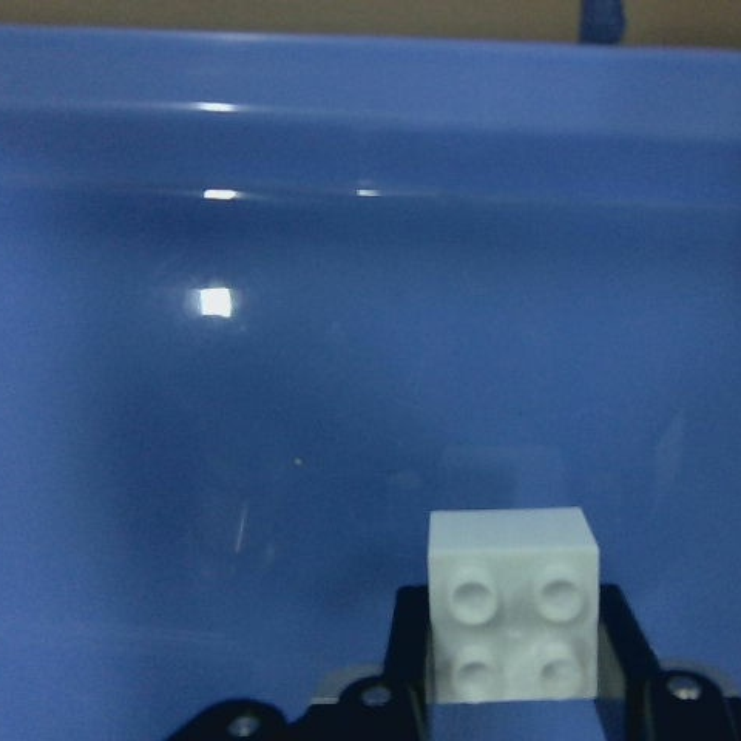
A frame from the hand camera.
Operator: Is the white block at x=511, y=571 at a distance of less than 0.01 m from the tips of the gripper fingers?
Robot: no
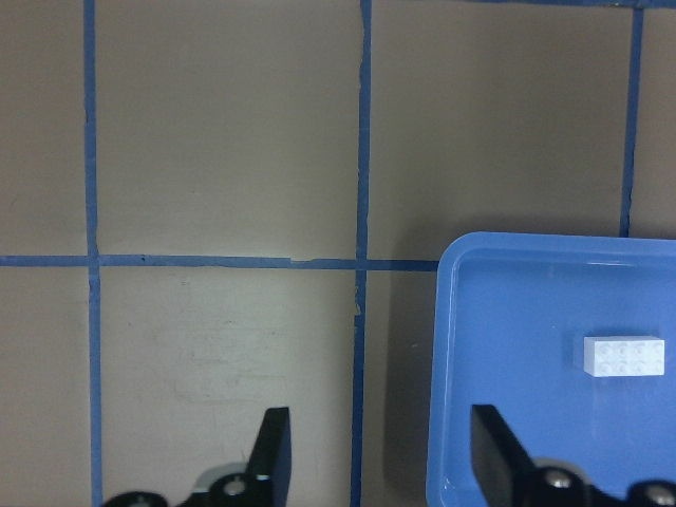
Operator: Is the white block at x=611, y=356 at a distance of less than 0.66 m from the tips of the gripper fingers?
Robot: yes
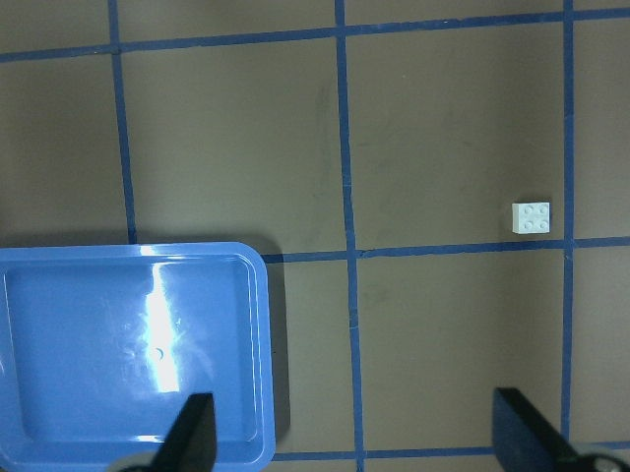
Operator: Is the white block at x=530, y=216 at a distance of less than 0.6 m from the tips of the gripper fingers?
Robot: yes
